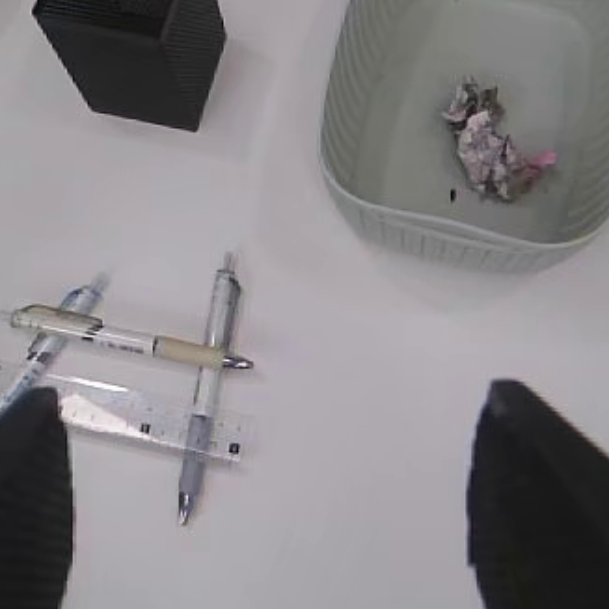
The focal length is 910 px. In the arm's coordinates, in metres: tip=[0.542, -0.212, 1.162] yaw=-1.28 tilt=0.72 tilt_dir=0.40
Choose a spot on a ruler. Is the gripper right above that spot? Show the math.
Ruler: at (131, 416)
Going straight down, the gripper lands at: (322, 471)
Offset right in the image: about -0.104 m
Offset up in the image: about 0.031 m
Image right, in the arm's axes = (cos(yaw), sin(yaw)) = (cos(-1.28), sin(-1.28)) = (0.287, -0.958)
Image up, in the arm's axes = (-sin(yaw), cos(yaw)) = (0.958, 0.287)
Move = offset right * image right + offset up * image up = -0.104 * (0.287, -0.958) + 0.031 * (0.958, 0.287) = (0.000, 0.109) m
Goal = tip + move = (0.542, -0.212) + (0.000, 0.109) = (0.542, -0.103) m
Distance to move = sqrt(0.000^2 + 0.109^2) = 0.109 m
Lined up (within 0.02 m)? 0.109 >= 0.02, so no
